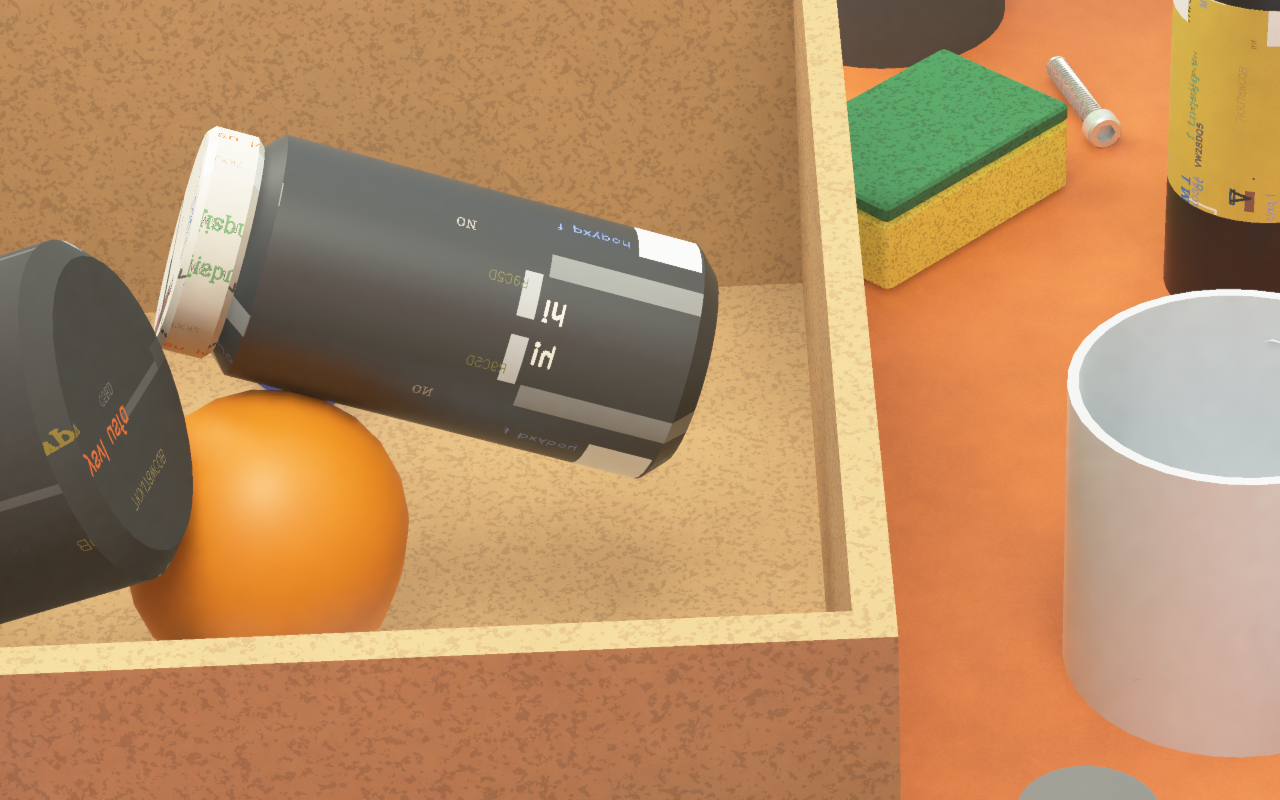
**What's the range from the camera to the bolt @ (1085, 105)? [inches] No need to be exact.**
49 inches

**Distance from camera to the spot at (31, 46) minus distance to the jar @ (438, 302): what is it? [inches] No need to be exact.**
8 inches

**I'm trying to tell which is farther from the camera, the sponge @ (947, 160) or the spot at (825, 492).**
the sponge @ (947, 160)

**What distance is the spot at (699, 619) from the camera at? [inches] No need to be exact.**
30 inches

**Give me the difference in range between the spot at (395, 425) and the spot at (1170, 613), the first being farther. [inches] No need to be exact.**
6 inches

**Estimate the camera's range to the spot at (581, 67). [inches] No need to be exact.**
44 inches

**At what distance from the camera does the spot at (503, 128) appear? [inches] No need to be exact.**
45 inches

